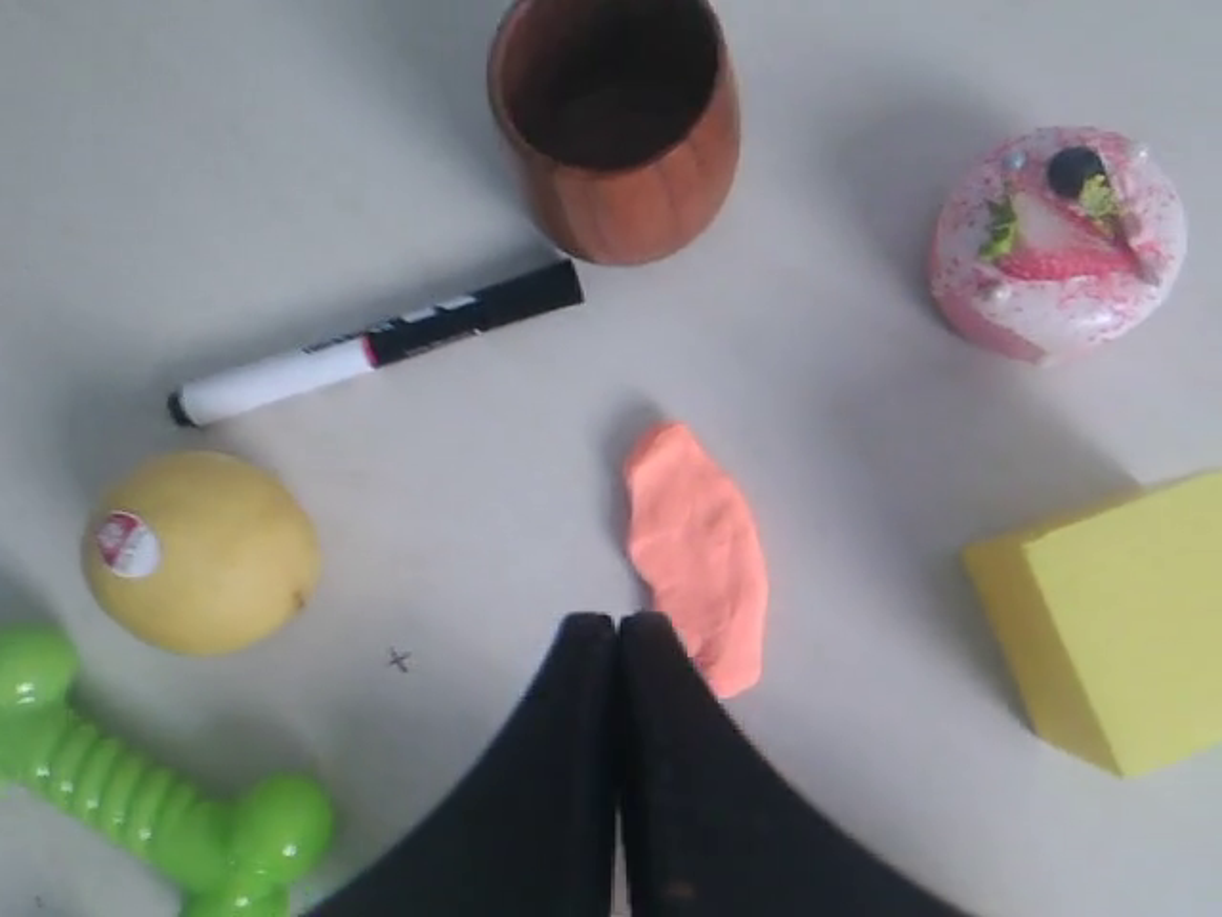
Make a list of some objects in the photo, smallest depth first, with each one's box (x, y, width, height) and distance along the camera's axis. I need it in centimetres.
1. yellow block: [964, 472, 258, 304]; 23.1 cm
2. pink toy cake: [930, 128, 258, 237]; 26.1 cm
3. yellow lemon: [84, 451, 237, 204]; 26.5 cm
4. green plastic bone toy: [0, 627, 332, 290]; 27.7 cm
5. pink flat object: [624, 422, 144, 277]; 29.5 cm
6. brown wooden cup: [489, 0, 252, 266]; 31.2 cm
7. black and white marker: [168, 260, 416, 168]; 31.8 cm

